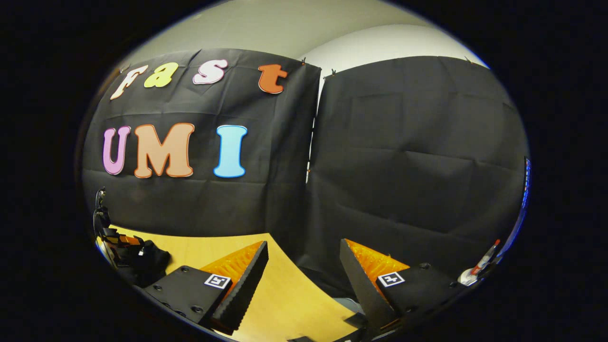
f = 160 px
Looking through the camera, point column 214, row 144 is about 0.716 m away.
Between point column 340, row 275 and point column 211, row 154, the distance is 1.096 m.
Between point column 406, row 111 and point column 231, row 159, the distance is 0.923 m.
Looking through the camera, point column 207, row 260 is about 0.500 m away.
